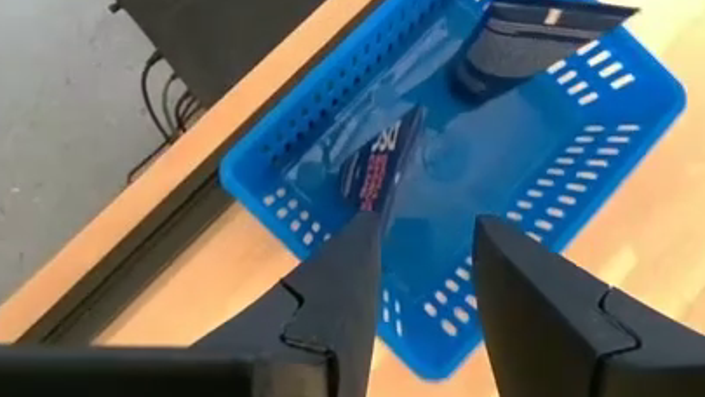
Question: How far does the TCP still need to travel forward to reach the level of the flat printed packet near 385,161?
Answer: 0.128 m.

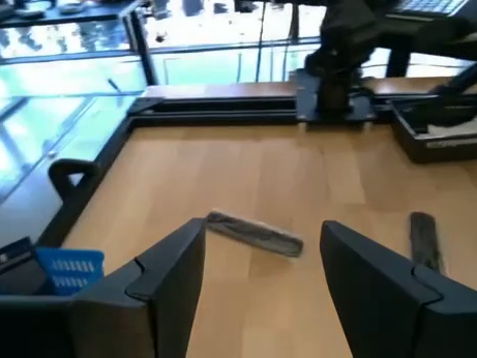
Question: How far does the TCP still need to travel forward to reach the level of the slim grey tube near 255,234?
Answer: 0.258 m.

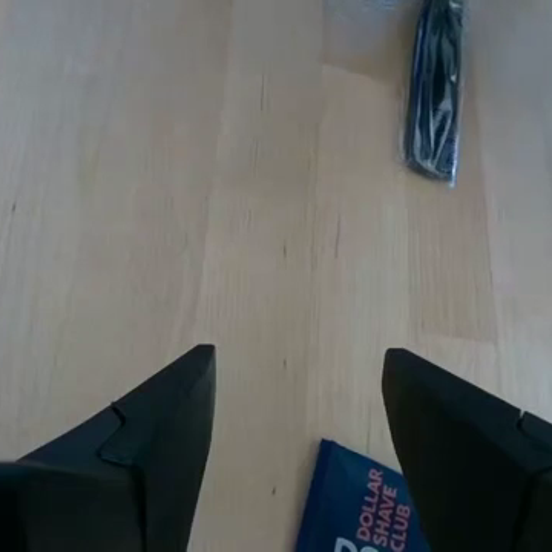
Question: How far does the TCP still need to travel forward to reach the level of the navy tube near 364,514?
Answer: 0.040 m.

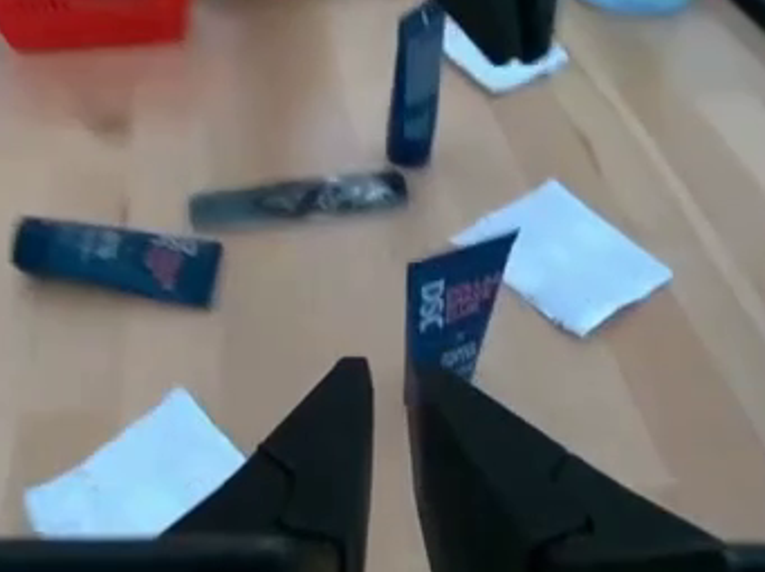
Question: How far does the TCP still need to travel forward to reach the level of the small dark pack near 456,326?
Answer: 0.166 m.

